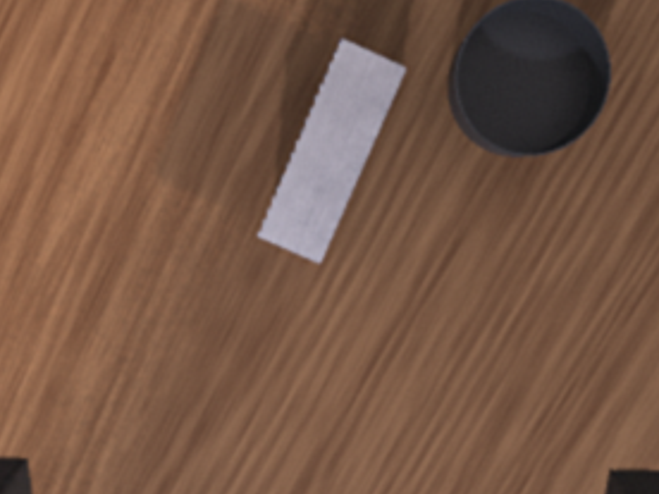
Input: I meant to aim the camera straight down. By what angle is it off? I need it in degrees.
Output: 6
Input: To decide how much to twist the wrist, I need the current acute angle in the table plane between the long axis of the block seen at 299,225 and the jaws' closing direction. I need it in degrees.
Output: 68
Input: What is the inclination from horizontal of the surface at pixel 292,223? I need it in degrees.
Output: 0
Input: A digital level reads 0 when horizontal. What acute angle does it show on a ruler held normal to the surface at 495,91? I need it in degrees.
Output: 90
